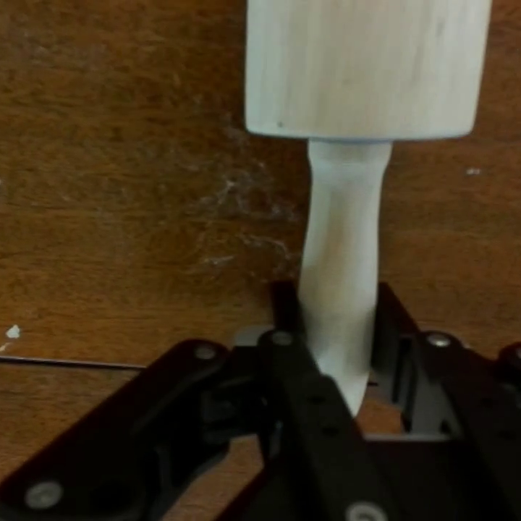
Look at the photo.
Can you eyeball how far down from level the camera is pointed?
Around 72°

